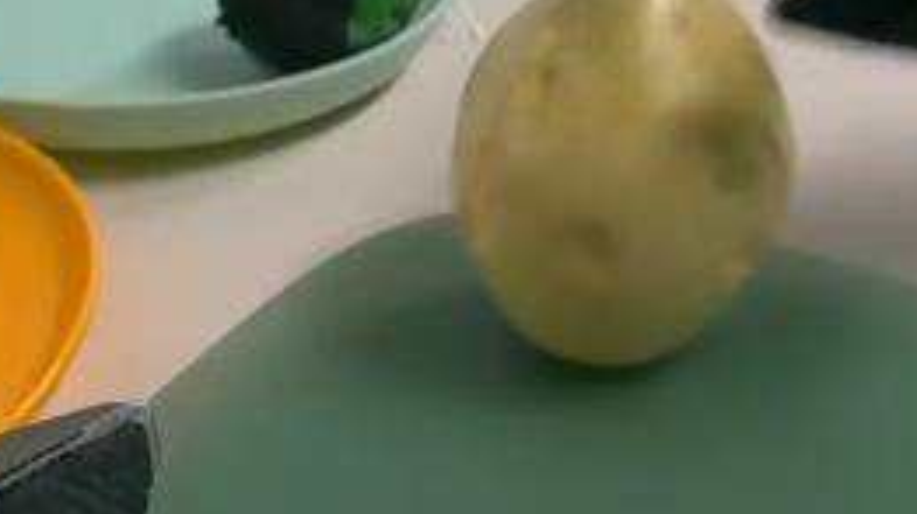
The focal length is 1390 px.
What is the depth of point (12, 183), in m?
0.344
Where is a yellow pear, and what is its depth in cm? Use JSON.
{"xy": [621, 141], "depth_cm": 25.7}
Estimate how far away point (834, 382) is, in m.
0.296
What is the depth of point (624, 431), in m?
0.283
